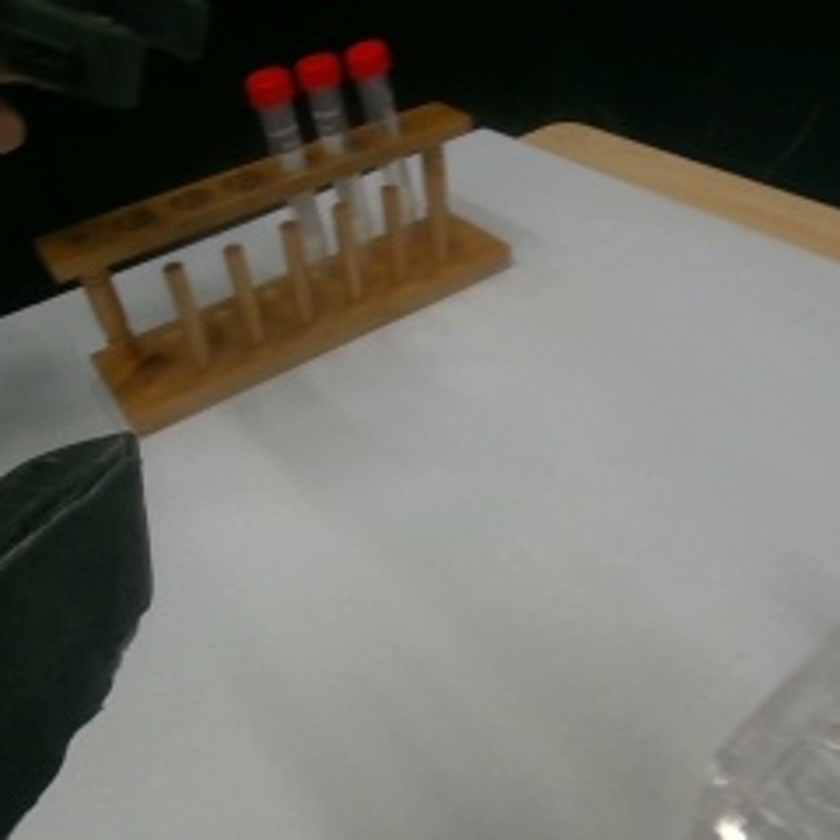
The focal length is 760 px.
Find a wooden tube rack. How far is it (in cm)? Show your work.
Pixel: (180, 365)
Endpoints: (105, 331), (446, 203)
Apparent size = √((446 − 105)² + (331 − 203)²) = 364 px
Physical size ≈ 19.9 cm
Distance from the camera = focal length × physical size ÷ apparent size = 760 × 19.9 ÷ 364 = 41.5 cm
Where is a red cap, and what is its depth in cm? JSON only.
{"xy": [267, 82], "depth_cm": 36.2}
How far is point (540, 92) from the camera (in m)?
1.454
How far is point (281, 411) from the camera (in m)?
0.382
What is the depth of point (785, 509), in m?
0.310
